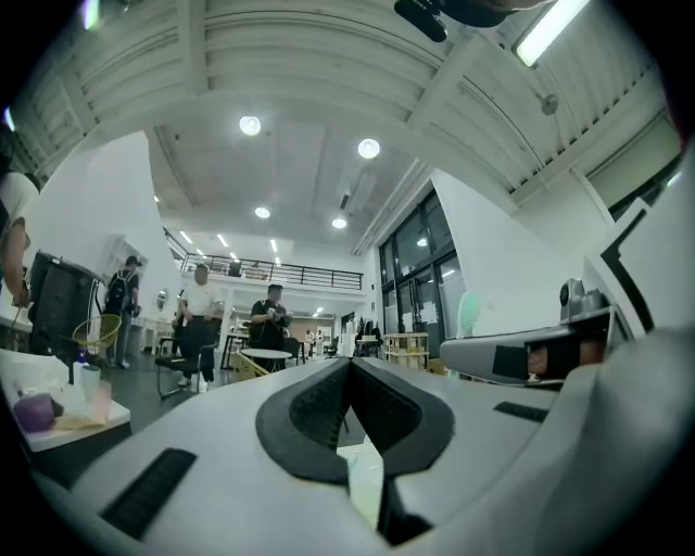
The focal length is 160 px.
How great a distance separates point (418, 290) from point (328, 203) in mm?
4238

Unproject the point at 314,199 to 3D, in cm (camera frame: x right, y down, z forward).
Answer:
(-121.5, -277.0, 543.2)

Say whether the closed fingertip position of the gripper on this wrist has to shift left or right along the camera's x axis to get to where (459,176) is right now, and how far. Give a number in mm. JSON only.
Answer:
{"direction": "right", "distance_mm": 1158}

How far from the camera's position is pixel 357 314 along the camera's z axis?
22.513 feet

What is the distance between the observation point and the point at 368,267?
6537 mm

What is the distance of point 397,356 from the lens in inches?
90.14

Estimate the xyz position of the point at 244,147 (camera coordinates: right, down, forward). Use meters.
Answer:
(-2.923, -3.673, 3.429)

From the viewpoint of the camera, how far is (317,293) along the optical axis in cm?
595.3

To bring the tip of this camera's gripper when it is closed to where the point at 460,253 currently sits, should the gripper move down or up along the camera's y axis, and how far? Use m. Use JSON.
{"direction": "up", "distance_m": 0.483}

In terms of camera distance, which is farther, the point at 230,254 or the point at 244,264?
the point at 230,254

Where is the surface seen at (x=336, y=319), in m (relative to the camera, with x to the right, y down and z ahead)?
(-0.640, 2.198, 8.211)

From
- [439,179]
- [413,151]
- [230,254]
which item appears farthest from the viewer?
[230,254]

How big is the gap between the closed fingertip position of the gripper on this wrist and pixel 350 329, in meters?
6.88

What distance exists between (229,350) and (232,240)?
5.52 m

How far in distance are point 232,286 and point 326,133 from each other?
5.61 meters

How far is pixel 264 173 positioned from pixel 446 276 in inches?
232.47

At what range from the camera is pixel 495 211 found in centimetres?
197.7

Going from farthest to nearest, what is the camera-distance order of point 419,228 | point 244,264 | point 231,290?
point 244,264 > point 231,290 > point 419,228

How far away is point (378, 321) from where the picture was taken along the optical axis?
17.726 feet

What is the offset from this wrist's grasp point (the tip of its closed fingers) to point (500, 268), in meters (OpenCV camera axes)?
(2.248, -0.177, 1.816)

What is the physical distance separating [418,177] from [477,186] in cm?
279.1

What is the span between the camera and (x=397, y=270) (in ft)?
17.00

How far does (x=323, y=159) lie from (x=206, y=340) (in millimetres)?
4959

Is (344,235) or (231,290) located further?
(344,235)

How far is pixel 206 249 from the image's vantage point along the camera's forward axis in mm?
6337

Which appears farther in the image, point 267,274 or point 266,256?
point 266,256

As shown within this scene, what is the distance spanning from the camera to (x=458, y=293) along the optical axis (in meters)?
2.96
